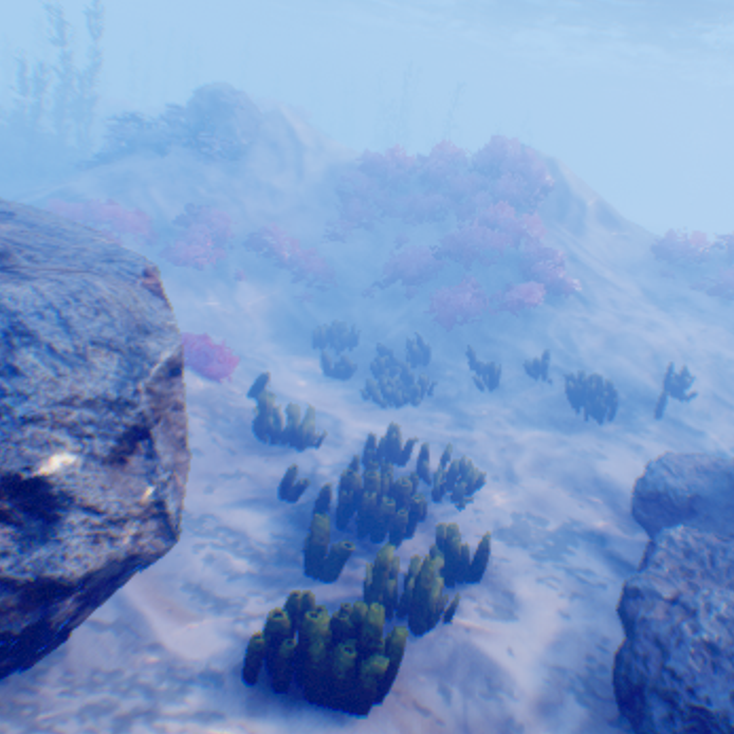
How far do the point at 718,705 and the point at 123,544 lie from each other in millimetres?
4404

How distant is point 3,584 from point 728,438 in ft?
39.3

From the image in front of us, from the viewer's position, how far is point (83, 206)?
18854mm

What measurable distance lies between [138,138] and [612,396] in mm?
18329

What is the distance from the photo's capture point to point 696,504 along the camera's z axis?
8130 millimetres

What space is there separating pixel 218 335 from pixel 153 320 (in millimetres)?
10410

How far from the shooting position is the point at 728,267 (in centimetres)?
1812

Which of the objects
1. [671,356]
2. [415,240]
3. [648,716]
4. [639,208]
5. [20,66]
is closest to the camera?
[648,716]

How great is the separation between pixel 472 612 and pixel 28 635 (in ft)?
12.7

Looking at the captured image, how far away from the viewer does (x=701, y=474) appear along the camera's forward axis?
27.8 ft

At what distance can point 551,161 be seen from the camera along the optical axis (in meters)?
21.3

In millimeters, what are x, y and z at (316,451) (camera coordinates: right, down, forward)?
(-664, 1162, 10550)

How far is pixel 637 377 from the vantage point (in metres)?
14.0

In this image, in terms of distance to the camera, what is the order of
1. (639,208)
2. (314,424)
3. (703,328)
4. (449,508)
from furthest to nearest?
(639,208), (703,328), (314,424), (449,508)

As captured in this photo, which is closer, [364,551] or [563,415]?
[364,551]

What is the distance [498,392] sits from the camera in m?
14.1

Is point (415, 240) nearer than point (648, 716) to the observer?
No

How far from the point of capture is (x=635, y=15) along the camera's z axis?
34.1 meters

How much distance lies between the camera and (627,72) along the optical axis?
192ft

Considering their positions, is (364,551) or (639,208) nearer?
(364,551)

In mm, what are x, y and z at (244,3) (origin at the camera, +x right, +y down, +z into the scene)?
(-11707, -35158, 63076)

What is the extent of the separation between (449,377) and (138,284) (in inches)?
360

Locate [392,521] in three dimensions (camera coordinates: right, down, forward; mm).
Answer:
(371, 1769, 8494)
